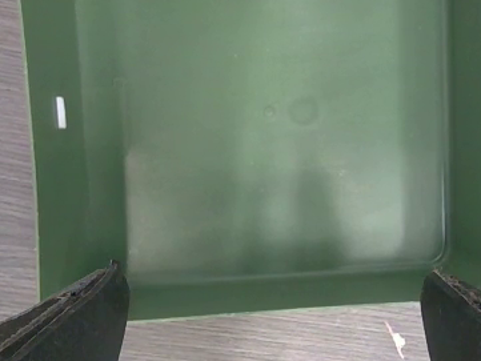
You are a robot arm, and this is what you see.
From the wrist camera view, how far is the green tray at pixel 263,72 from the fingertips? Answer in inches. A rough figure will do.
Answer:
The green tray at pixel 263,72 is 6 in away.
